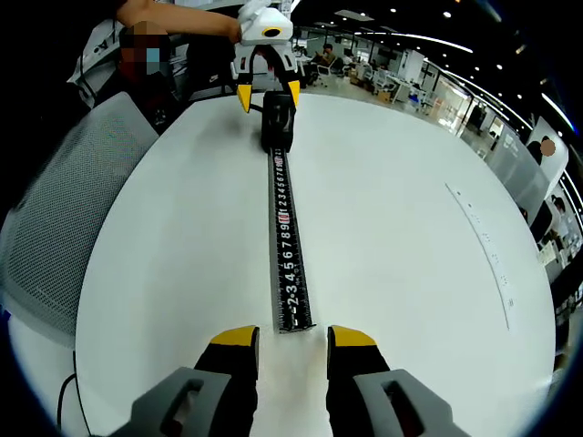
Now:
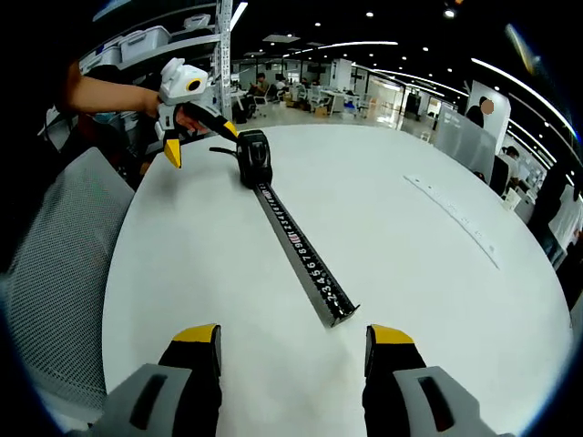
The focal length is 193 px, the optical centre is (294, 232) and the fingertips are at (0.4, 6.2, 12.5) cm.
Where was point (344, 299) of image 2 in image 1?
[305, 309]
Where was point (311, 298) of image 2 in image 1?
[273, 293]
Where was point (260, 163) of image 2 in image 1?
[280, 126]
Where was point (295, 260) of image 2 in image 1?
[273, 244]
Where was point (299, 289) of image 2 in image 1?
[265, 277]
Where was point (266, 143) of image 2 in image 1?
[291, 107]
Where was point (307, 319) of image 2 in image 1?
[261, 315]
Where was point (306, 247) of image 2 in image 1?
[292, 231]
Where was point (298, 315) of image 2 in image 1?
[251, 306]
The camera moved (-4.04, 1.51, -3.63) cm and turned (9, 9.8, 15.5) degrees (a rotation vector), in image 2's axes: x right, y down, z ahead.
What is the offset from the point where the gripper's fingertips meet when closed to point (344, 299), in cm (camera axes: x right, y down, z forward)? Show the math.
Same point in image 1: (305, 309)
Lens distortion: small
Without the rotation = (305, 309) rotated by (-9, -9.8, -15.5) degrees = (298, 344)
Parallax in x = 298 - 344 = -46 px
Pixels from centre = 298 - 294 = 4 px
Depth = (focal length * move right - pixels from centre * move ahead) / parallax = (193 * (-4.04) - 4 * (-3.63)) / (-46) = (-779.72 - (-14.52)) / (-46) = -765.2 / (-46) = 16.6 cm
Right of the camera ≈ 4.7 cm
Down from the camera ≈ 6.2 cm
From the fingertips = (right, down, depth) - fingertips = (4.7, 6.2, 16.6) - (0.4, 6.2, 12.5) = (4.3, 0.0, 4.1) cm
Between the fingers? no
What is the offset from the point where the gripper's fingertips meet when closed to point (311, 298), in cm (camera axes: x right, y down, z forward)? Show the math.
Same point in image 1: (273, 293)
Lens distortion: small
Without the rotation = (273, 293) rotated by (-9, -9.8, -15.5) degrees = (260, 339)
Parallax in x = 260 - 311 = -51 px
Pixels from centre = 260 - 294 = -34 px
Depth = (focal length * move right - pixels from centre * move ahead) / parallax = (193 * (-4.04) - (-34) * (-3.63)) / (-51) = (-779.72 - 123.42) / (-51) = -903.14 / (-51) = 17.7 cm
Right of the camera ≈ 1.7 cm
Down from the camera ≈ 6.3 cm
From the fingertips = (right, down, depth) - fingertips = (1.7, 6.3, 17.7) - (0.4, 6.2, 12.5) = (1.3, 0.1, 5.2) cm
Between the fingers? no
